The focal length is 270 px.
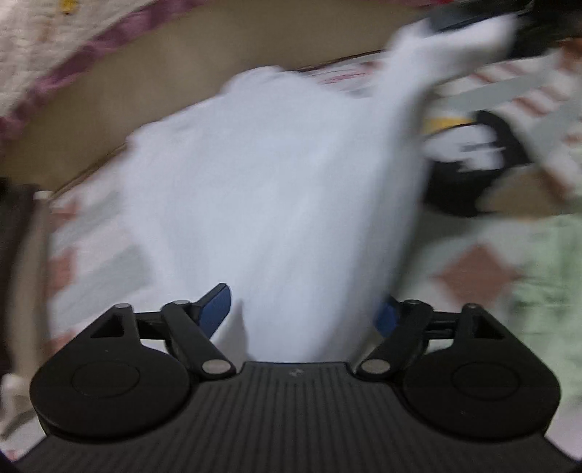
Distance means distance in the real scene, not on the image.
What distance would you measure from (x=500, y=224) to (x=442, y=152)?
0.109 metres

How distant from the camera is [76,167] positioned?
15.41 inches

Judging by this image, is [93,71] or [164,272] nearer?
[164,272]

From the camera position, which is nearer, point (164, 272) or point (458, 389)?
point (458, 389)

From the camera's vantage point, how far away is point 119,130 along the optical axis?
15.56 inches

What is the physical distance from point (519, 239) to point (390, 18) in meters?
0.543

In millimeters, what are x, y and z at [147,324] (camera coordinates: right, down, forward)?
(-53, 34, 84)

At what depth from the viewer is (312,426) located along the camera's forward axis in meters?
0.045

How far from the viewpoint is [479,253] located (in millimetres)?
191

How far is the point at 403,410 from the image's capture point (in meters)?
0.047

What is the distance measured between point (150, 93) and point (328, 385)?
0.493 metres

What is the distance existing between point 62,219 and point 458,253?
55.8 cm

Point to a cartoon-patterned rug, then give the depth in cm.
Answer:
(484, 160), 25.3 cm

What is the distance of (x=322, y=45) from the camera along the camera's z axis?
0.448 metres

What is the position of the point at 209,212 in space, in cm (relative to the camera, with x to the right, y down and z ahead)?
(-8.4, -1.6, 26.2)

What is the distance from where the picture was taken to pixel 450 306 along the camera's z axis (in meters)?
0.173

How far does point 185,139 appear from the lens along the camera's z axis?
14.61 inches

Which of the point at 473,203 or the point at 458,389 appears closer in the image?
the point at 458,389

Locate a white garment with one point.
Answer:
(276,204)
